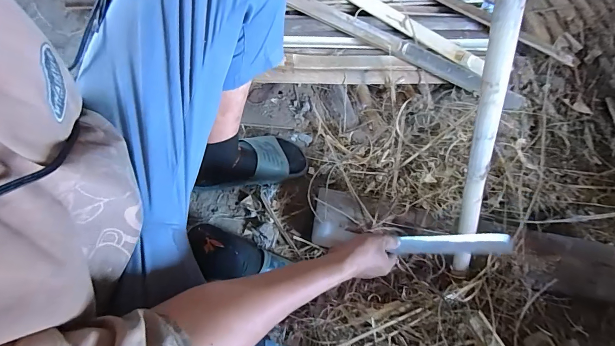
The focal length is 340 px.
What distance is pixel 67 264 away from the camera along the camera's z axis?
0.781ft

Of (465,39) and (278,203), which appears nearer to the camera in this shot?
(278,203)

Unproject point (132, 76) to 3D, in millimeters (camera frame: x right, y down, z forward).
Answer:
(-218, -120, 408)

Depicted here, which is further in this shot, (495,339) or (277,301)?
(495,339)

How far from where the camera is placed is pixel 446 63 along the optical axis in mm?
847

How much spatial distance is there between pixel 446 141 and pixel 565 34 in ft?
1.701

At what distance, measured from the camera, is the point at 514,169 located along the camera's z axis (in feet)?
2.668

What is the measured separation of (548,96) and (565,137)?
118 mm

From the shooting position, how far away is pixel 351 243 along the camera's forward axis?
520 mm

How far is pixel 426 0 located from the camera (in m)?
0.906

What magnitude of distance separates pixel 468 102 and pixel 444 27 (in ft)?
0.721

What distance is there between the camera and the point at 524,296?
712mm

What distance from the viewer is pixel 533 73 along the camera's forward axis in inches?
35.87

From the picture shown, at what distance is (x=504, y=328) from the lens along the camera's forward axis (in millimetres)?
691

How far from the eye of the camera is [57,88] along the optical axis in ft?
0.880

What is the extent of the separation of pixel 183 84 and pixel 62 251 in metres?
0.247

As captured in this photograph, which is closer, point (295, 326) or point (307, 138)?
point (295, 326)

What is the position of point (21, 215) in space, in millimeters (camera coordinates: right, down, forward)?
(-185, 27, 210)

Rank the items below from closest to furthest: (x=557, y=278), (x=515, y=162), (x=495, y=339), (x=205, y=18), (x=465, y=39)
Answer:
(x=205, y=18) → (x=495, y=339) → (x=557, y=278) → (x=515, y=162) → (x=465, y=39)

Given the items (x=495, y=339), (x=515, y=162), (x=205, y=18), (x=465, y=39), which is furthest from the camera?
(x=465, y=39)

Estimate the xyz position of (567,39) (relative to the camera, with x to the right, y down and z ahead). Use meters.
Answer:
(0.718, -0.371, 0.954)

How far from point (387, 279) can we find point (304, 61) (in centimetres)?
53.0

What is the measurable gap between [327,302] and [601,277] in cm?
57.1
